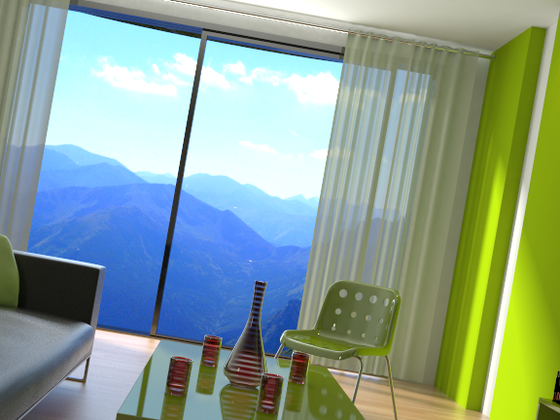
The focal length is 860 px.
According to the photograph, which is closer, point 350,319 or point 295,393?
point 295,393

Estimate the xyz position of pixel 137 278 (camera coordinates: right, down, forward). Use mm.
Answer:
(-2113, 1017, 12699)

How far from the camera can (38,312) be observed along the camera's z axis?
13.5ft

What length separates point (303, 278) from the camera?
12.8 m

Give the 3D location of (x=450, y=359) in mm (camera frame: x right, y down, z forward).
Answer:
(1267, 1110, 6420)

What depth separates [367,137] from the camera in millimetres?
6631

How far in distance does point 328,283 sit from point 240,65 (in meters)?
7.00

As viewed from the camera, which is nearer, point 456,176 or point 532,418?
point 532,418

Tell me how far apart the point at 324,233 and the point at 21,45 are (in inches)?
106

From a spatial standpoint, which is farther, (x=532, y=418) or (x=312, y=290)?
(x=312, y=290)

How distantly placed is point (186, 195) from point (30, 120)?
6.41m

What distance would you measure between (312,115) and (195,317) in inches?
137

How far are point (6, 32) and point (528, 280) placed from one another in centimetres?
415

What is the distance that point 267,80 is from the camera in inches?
510

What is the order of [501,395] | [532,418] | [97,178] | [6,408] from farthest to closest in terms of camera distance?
[97,178]
[501,395]
[532,418]
[6,408]

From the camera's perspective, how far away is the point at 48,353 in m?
3.20

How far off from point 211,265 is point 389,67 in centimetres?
675

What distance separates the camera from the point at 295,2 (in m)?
6.32

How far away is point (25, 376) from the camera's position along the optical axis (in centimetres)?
279

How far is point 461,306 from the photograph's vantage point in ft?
21.0

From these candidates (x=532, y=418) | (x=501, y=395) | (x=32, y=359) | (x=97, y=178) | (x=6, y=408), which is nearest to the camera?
(x=6, y=408)

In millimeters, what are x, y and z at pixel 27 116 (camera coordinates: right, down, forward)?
(-1909, -709, 6489)

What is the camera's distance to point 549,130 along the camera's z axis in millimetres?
5233
